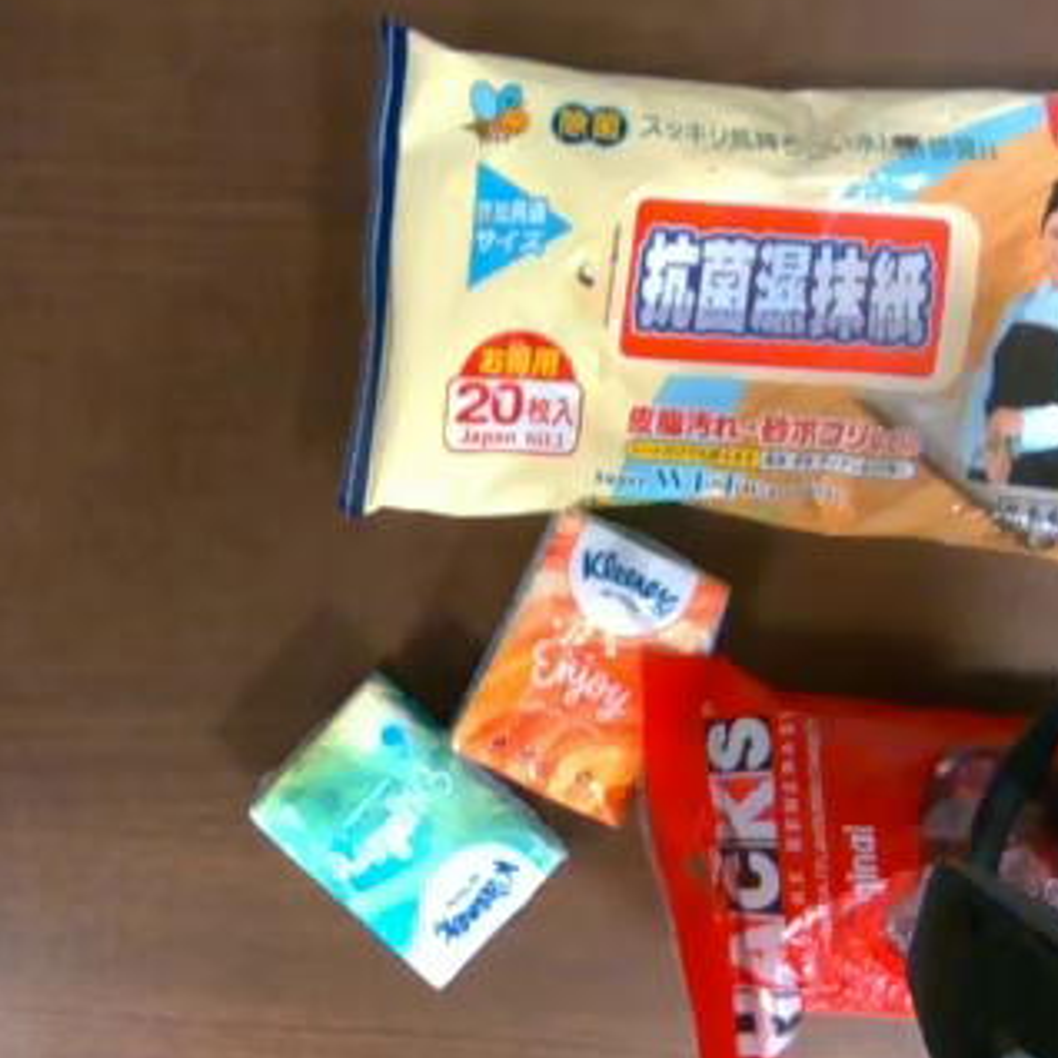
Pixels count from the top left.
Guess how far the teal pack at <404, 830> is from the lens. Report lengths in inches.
11.7 inches

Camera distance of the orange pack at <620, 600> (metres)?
0.298 metres

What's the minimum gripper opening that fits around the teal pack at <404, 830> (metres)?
0.051 metres

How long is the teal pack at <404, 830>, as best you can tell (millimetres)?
73 millimetres

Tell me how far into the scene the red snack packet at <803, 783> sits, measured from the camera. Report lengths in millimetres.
277 millimetres

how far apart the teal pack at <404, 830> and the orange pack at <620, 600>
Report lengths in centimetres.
8.7 centimetres

